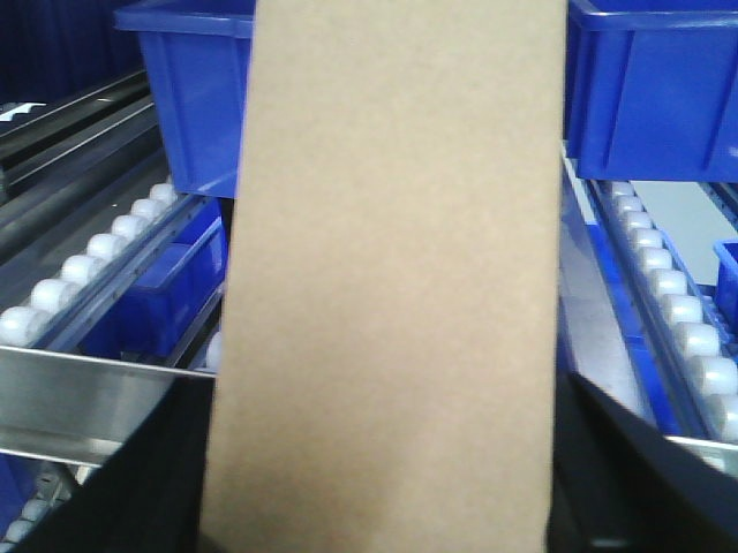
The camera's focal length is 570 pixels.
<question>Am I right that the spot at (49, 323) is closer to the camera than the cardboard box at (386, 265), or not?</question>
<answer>no</answer>
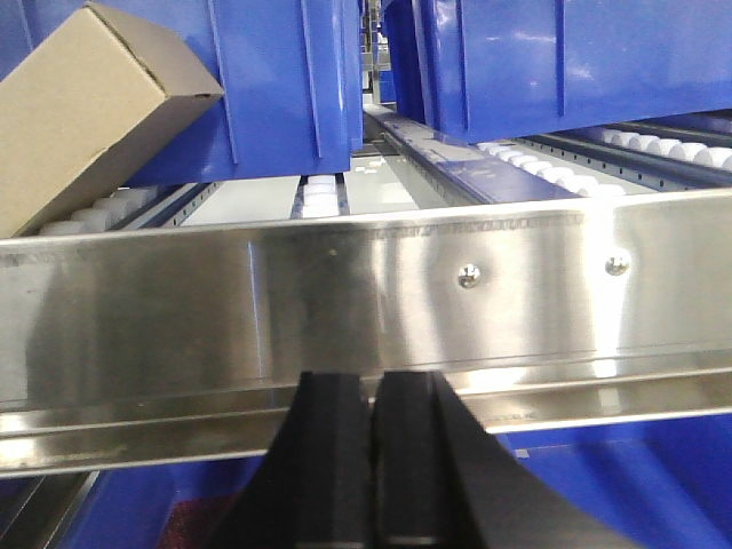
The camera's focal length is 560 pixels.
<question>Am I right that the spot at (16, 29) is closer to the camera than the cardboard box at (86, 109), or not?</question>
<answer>no</answer>
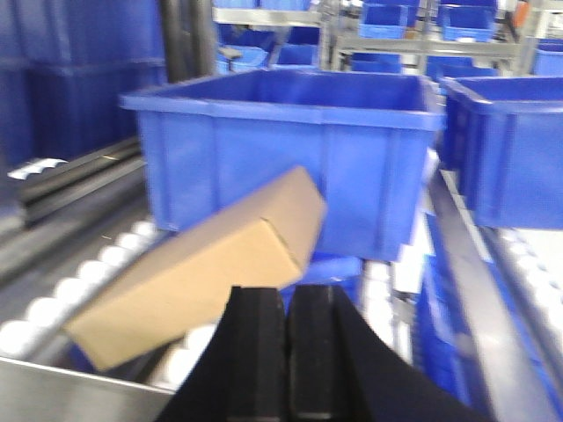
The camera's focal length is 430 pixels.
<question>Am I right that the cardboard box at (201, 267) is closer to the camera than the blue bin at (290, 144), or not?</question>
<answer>yes</answer>
